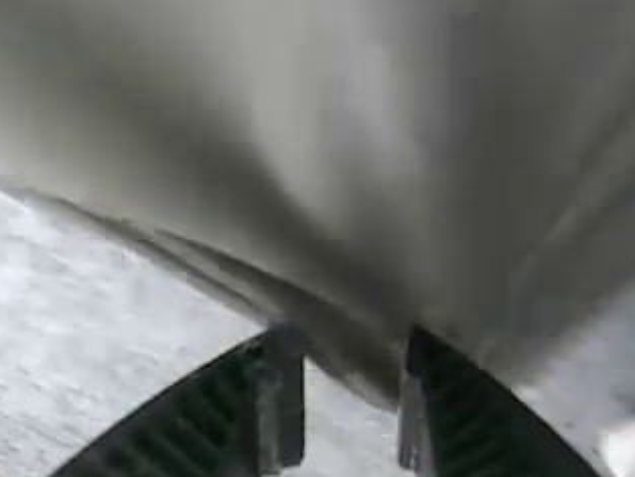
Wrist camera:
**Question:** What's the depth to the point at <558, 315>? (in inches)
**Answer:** 5.3 in.

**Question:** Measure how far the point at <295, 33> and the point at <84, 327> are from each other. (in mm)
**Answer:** 91 mm.

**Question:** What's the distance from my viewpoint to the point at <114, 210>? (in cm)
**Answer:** 14.7 cm.

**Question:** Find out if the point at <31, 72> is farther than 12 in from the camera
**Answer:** No.

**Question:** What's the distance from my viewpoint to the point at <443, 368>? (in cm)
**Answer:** 12.4 cm.

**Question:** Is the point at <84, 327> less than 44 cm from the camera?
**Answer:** Yes.

